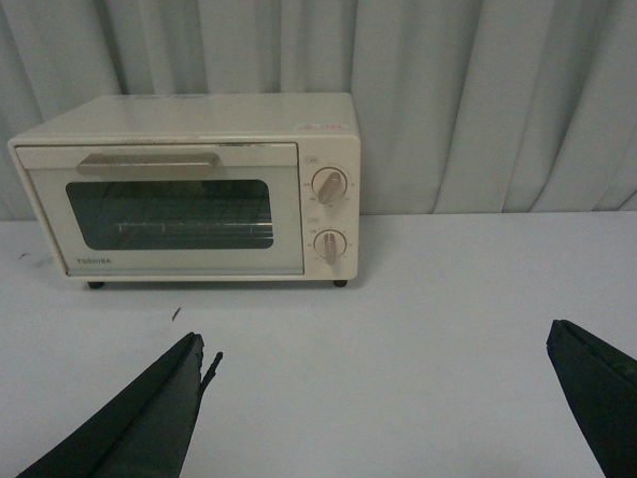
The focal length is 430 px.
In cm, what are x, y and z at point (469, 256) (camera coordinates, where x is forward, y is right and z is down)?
(61.3, 21.8, 2.6)

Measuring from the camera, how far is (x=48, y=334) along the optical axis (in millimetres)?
465

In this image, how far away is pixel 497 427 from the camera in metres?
0.36

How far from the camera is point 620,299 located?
0.52 meters

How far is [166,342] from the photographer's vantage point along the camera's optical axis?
45.6 centimetres

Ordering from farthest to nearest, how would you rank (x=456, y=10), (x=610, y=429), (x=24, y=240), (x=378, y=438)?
1. (x=24, y=240)
2. (x=456, y=10)
3. (x=378, y=438)
4. (x=610, y=429)

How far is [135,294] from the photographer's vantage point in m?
0.53

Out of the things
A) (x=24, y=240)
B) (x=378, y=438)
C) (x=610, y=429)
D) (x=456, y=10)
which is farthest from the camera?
(x=24, y=240)

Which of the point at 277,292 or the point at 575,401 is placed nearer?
the point at 575,401

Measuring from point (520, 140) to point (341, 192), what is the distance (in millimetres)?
302

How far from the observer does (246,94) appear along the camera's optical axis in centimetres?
55.5

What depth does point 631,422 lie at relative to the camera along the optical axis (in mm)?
75

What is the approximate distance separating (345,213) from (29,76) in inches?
16.69

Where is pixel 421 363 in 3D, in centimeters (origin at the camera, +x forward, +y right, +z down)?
(43.2, 10.4, 12.6)

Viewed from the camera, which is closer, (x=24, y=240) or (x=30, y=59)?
(x=30, y=59)

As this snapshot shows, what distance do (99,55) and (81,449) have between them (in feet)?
1.91

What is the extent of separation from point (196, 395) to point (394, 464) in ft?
0.97

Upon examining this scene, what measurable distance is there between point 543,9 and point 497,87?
0.313ft

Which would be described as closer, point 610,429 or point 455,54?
point 610,429

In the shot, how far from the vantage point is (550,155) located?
0.61m

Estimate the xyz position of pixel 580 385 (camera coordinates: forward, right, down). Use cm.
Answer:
(8.8, 5.5, 3.1)

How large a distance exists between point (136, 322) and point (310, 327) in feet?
0.64

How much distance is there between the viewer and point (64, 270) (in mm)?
485
